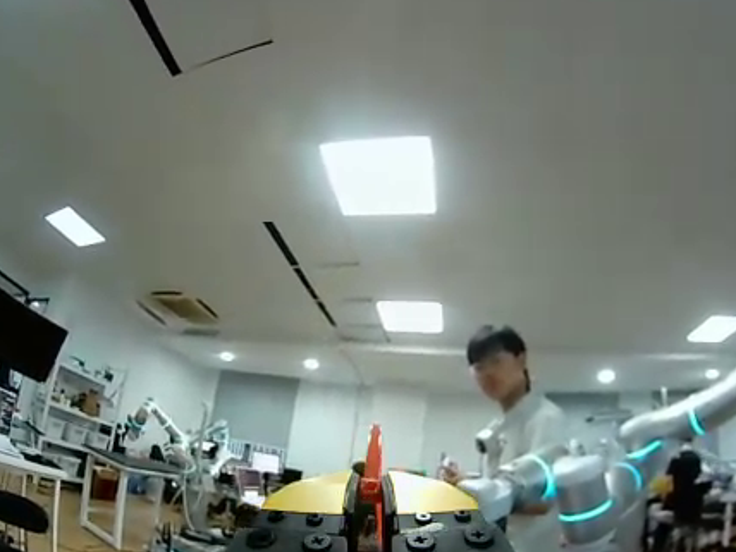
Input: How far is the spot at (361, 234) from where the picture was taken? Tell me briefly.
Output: The depth is 8.4 feet.
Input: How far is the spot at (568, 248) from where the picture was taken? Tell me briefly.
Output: The depth is 7.8 feet.
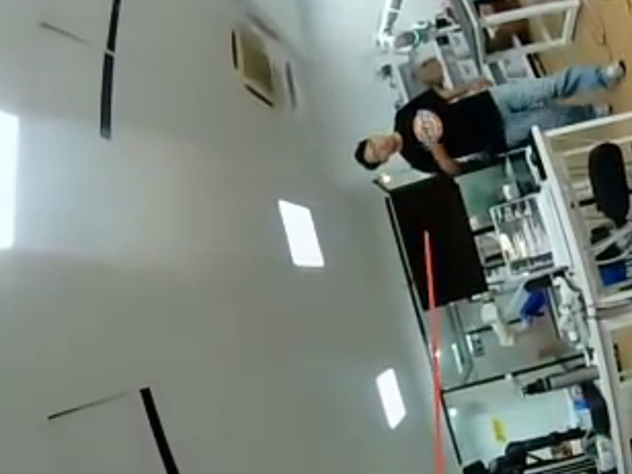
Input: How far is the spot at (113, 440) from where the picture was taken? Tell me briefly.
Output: The depth is 5.1 feet.
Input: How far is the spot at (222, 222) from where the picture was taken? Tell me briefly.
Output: The depth is 9.4 feet.
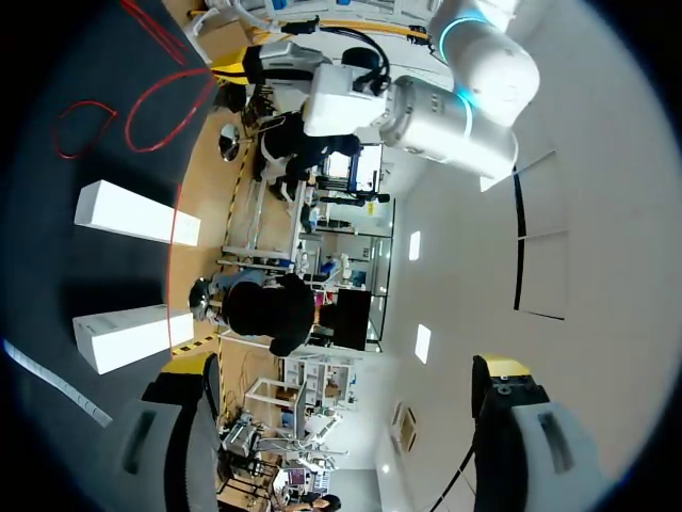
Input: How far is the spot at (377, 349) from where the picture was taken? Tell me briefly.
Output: The depth is 18.4 feet.
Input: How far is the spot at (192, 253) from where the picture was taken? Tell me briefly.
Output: The depth is 4.8 feet.
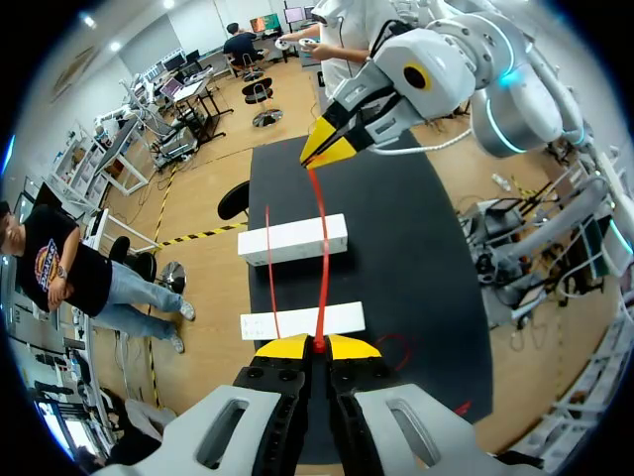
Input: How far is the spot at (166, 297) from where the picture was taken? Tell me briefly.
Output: The depth is 3.8 feet.
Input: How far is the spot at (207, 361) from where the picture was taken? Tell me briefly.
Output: The depth is 4.0 feet.
